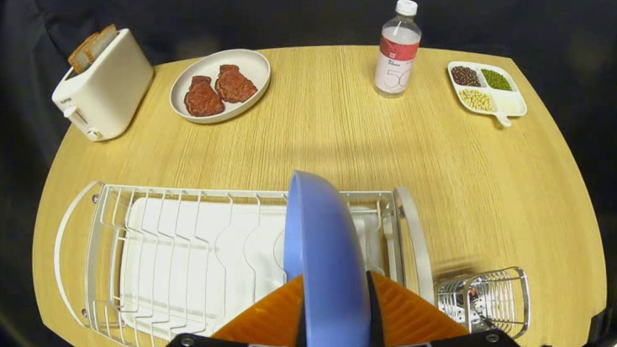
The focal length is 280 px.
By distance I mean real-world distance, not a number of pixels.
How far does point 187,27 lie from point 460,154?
657 mm

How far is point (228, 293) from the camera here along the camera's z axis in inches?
11.77

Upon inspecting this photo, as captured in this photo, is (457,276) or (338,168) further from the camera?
(338,168)

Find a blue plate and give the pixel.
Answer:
(328, 270)

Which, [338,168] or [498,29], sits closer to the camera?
[338,168]

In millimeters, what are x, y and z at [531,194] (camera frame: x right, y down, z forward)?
(333, 41, 315)

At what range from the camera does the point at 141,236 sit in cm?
33.7

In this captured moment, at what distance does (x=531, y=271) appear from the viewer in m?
0.265

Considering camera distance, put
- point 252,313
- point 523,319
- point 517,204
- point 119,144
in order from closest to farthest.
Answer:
1. point 252,313
2. point 523,319
3. point 517,204
4. point 119,144

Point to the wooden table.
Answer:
[506,186]

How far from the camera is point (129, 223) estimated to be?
345 millimetres

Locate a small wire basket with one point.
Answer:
(487, 300)

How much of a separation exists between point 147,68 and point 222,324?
1.846 ft

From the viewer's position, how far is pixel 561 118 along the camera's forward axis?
2.082 ft

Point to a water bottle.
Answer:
[398, 49]

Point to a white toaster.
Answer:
(102, 86)

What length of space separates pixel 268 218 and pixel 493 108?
404 millimetres

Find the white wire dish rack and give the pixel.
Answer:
(187, 254)

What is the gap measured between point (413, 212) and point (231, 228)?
223 millimetres

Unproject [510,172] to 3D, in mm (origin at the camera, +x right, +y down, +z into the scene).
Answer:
(303, 1, 335)

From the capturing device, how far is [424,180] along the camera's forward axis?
346 mm

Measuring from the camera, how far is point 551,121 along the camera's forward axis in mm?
368

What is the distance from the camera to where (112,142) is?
1.424 feet
